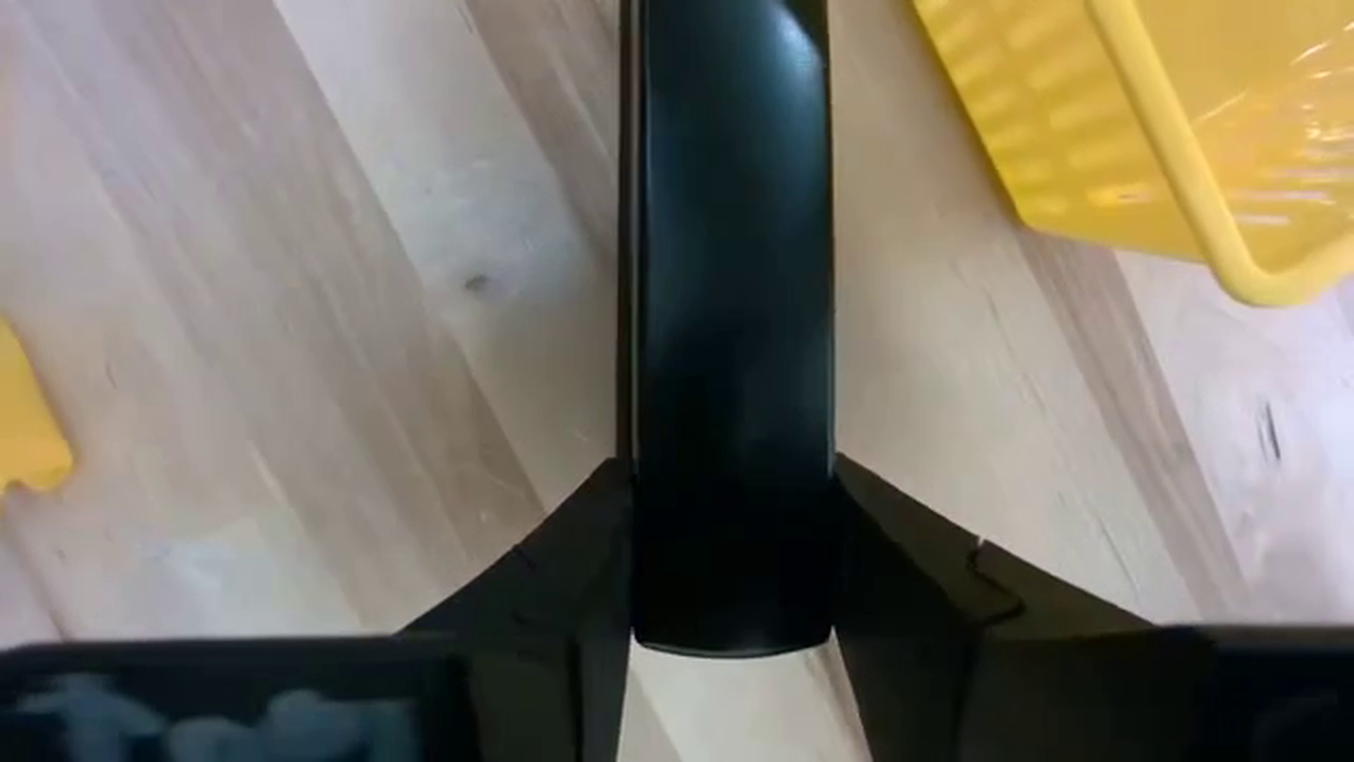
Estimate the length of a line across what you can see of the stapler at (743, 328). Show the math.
Actual span ≈ 2.7 cm
Edge pixels: (627, 330), (832, 327)
Span in the image = √((832 − 627)² + (330 − 327)²) = 205 px
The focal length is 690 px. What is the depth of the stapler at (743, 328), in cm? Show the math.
Distance from the camera = focal length × actual span ÷ span in the image = 690 × 2.7 ÷ 205 = 9.1 cm
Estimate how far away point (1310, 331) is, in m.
0.148
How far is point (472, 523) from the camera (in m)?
0.138
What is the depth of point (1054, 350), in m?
0.144
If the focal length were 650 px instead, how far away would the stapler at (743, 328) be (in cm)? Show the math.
Distance from the camera = focal length × actual span ÷ span in the image = 650 × 2.7 ÷ 205 = 8.6 cm
